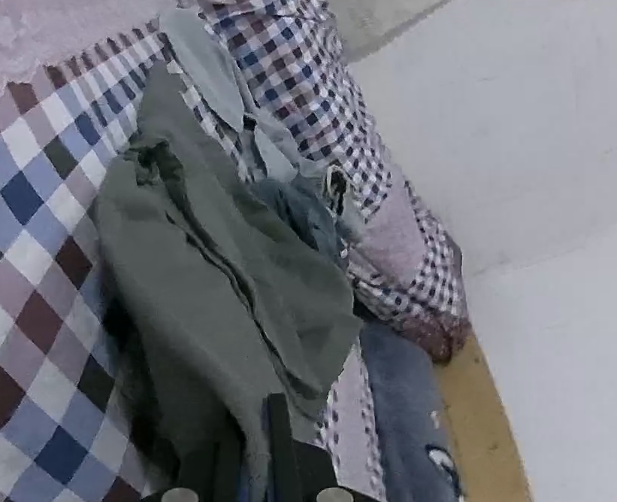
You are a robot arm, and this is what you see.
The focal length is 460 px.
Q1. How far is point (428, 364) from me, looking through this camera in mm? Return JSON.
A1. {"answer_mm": 1464}

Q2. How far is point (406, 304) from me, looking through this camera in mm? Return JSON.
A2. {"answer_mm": 1353}

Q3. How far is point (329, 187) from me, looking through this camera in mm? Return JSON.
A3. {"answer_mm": 992}

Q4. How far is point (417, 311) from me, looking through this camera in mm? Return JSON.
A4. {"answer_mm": 1379}

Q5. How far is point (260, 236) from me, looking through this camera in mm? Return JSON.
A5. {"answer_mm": 622}

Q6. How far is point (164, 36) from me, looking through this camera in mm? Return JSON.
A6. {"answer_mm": 578}

